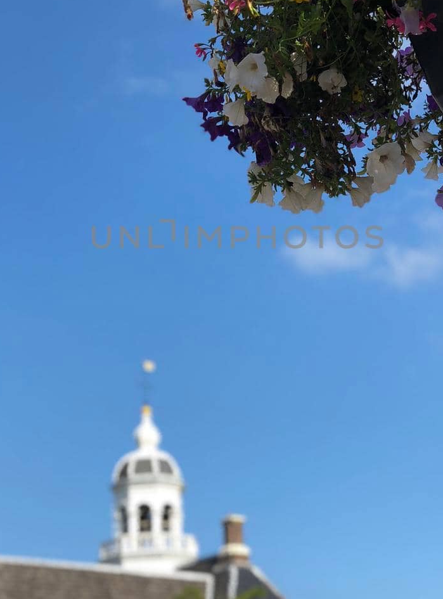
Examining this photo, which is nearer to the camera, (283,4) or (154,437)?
(283,4)

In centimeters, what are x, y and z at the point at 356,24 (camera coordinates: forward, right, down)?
(207, 24, -49)

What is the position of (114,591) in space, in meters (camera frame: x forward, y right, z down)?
(42.10, -3.78, 10.29)

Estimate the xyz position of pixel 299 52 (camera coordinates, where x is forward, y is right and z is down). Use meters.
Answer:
(2.09, 0.14, -0.44)

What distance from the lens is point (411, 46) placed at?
2.14 meters

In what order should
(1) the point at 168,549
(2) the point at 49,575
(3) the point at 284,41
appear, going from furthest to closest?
(1) the point at 168,549 → (2) the point at 49,575 → (3) the point at 284,41

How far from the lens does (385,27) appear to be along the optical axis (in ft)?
7.00

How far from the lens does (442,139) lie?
245 cm

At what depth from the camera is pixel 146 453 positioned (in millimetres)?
59196

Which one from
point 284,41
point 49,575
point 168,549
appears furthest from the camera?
point 168,549

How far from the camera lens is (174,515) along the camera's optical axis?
56.6m

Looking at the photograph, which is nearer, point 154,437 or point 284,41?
point 284,41

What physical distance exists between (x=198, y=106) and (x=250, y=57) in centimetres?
32

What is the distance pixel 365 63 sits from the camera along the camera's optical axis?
2.18 meters

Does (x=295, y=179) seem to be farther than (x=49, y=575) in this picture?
No

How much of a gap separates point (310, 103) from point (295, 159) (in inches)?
5.1

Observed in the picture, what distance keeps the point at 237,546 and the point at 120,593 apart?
4.91m

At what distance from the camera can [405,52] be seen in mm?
2267

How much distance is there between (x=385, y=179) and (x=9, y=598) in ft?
130

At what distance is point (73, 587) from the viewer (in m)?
41.6

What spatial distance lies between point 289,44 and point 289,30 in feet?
0.13

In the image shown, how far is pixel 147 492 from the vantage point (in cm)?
5690

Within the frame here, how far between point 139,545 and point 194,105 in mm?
54951
